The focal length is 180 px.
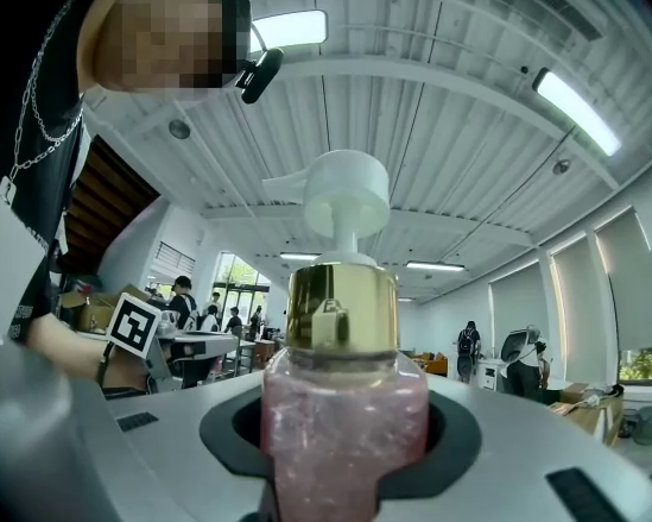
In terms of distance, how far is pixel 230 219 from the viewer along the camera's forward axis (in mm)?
2594

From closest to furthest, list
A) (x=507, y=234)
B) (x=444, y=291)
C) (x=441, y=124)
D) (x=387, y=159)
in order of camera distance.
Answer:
(x=441, y=124) → (x=387, y=159) → (x=507, y=234) → (x=444, y=291)

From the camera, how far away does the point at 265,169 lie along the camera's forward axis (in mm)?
1951

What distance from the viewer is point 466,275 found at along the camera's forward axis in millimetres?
3717

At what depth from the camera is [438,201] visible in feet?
6.594

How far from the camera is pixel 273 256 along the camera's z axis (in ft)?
14.132

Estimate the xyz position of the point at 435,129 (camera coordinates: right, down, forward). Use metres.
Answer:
(0.904, -1.163, 1.222)

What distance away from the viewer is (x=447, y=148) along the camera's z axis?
135.6 centimetres

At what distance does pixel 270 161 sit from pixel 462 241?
292.0 cm

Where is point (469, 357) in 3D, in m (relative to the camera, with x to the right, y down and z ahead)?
(2.894, 1.905, 2.673)

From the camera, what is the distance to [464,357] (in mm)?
2726

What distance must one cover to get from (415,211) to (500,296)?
9.852 ft

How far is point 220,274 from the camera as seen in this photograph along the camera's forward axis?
5794 millimetres

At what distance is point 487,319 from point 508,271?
1.215m

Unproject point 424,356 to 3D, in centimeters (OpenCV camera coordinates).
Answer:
(333.2, 320.3, 507.1)

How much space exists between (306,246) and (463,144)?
9.903 ft

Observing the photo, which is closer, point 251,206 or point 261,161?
point 261,161

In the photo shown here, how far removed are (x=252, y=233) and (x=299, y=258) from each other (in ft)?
3.446

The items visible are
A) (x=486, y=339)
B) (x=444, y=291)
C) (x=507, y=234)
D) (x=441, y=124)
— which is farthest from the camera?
(x=444, y=291)

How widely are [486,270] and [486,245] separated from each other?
0.942 meters

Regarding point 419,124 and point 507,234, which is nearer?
point 419,124

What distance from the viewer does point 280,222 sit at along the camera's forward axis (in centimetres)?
297.2

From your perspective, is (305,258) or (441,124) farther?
(305,258)
